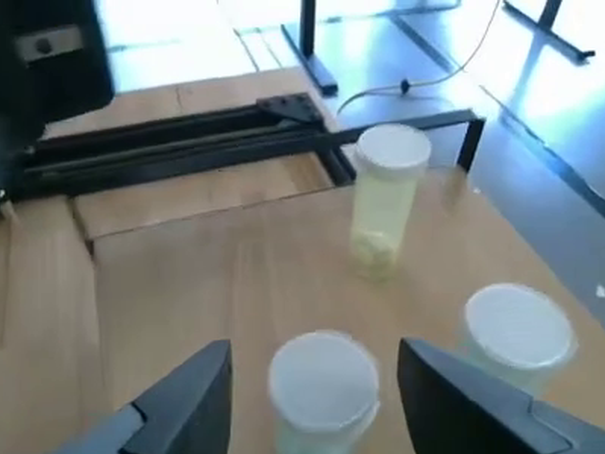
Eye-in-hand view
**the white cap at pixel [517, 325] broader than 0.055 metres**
nope

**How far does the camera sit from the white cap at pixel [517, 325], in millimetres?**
I'd say 128 millimetres.

